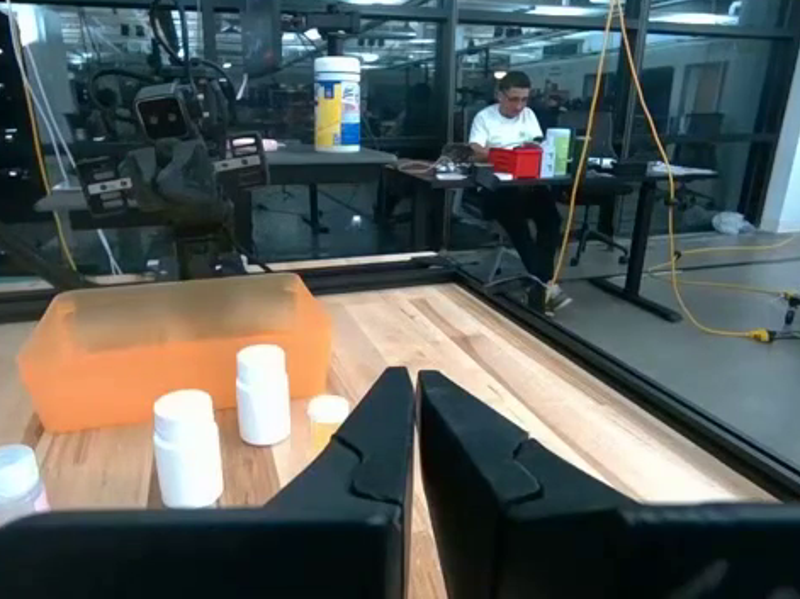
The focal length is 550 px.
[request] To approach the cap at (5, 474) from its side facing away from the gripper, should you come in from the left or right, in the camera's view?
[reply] Left.
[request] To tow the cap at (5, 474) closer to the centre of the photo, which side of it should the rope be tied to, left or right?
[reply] Right.
